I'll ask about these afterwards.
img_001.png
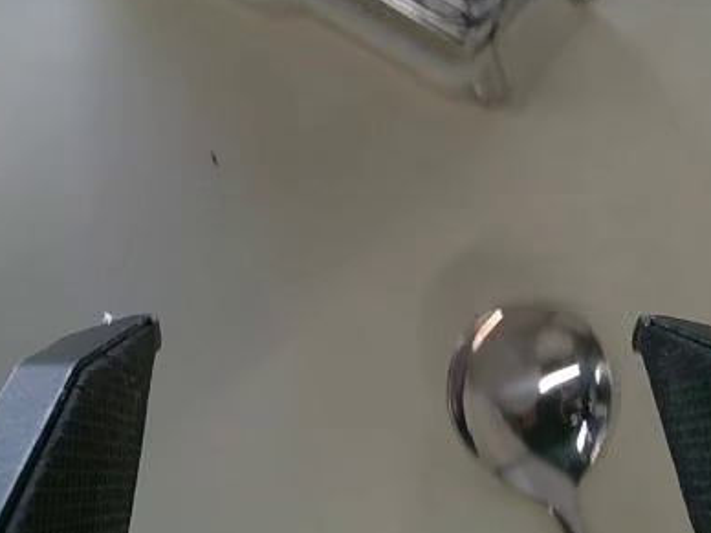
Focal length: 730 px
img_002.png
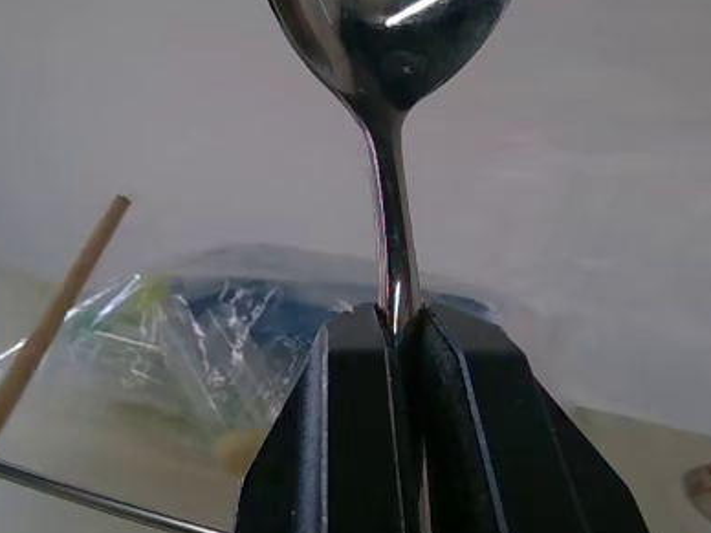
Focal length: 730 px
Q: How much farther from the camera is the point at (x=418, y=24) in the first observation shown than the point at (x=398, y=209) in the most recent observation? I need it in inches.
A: 5.0 inches
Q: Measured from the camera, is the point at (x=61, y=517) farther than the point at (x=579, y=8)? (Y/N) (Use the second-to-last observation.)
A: N
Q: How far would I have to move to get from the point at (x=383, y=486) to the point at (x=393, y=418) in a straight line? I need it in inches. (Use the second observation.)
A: 0.3 inches
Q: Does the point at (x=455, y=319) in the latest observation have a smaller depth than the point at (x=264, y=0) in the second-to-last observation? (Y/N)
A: Y
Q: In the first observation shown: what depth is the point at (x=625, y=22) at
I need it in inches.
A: 10.6 inches
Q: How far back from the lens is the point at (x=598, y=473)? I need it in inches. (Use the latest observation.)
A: 2.7 inches
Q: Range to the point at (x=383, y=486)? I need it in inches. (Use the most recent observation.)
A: 2.5 inches
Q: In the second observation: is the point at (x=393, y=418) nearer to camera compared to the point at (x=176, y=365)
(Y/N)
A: Y
